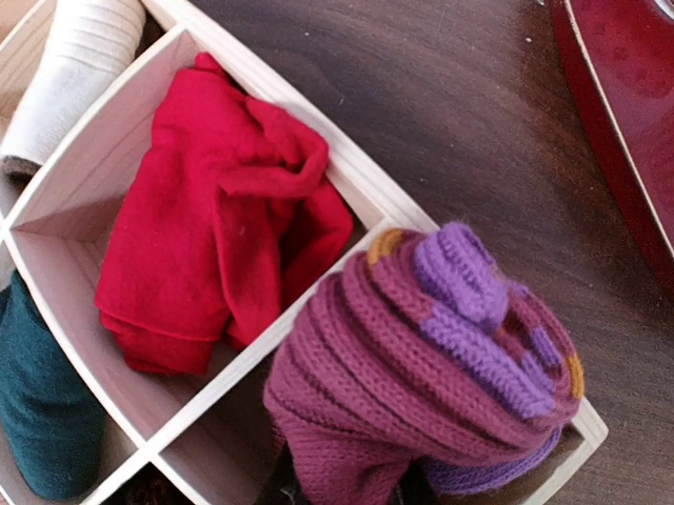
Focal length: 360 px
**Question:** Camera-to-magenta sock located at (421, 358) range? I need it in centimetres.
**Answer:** 5 centimetres

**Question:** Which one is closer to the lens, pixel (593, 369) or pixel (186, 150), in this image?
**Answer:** pixel (186, 150)

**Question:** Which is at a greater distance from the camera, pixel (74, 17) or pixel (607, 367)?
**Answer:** pixel (607, 367)

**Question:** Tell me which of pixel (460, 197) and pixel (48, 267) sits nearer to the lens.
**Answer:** pixel (48, 267)

